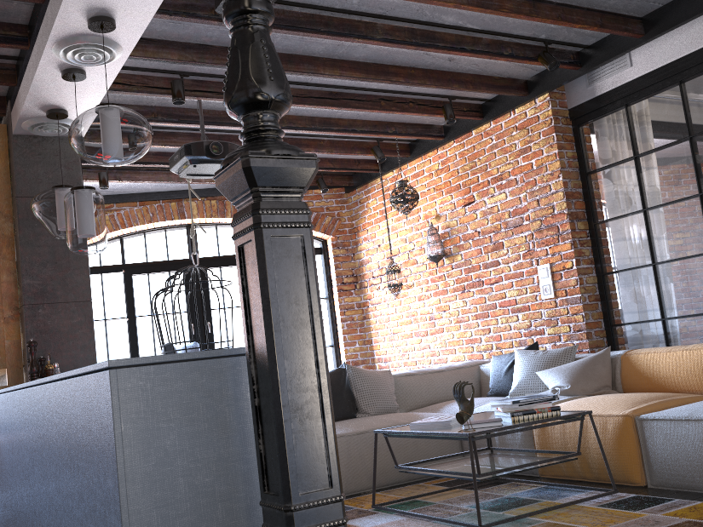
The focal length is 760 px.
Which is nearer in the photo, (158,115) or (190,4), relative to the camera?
(190,4)

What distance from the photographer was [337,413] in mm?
4976

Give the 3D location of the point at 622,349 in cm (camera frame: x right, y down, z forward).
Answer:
(192, 61, 544)

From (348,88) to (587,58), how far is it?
166cm

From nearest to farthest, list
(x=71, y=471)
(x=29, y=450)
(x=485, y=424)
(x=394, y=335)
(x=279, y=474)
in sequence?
(x=279, y=474), (x=71, y=471), (x=29, y=450), (x=485, y=424), (x=394, y=335)

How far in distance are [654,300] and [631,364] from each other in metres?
0.72

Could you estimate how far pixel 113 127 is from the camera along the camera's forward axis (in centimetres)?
314

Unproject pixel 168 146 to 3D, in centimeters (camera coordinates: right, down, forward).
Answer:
(-144, -92, 589)

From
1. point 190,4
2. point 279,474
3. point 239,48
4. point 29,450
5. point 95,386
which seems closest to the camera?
point 279,474

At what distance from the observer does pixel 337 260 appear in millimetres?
8022

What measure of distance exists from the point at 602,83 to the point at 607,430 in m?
2.71

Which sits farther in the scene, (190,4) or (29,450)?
(190,4)

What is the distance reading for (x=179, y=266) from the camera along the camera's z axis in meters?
7.89

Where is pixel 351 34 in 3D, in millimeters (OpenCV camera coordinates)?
(-2, -1317, 4368)

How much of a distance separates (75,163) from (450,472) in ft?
9.98

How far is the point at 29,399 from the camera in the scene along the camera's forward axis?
2994 millimetres

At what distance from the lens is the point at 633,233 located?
533 cm

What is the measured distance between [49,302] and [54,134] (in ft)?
3.44

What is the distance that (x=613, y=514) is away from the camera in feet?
10.5

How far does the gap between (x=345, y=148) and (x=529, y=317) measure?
2183 mm

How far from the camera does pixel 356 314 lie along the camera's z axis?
798cm

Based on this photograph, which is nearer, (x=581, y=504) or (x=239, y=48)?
(x=239, y=48)

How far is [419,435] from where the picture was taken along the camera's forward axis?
363 cm
